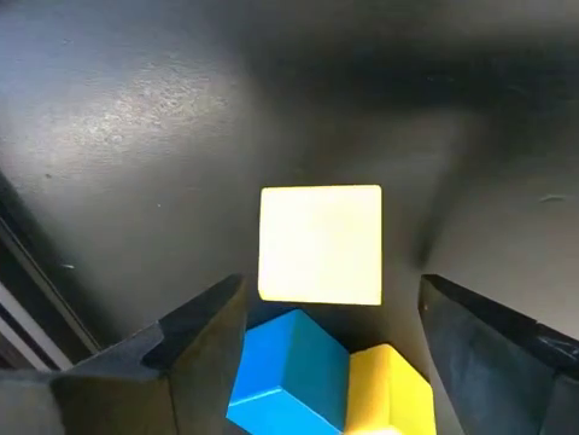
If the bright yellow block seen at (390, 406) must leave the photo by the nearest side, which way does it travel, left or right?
Right.
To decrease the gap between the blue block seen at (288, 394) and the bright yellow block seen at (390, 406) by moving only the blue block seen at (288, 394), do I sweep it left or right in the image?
Right.
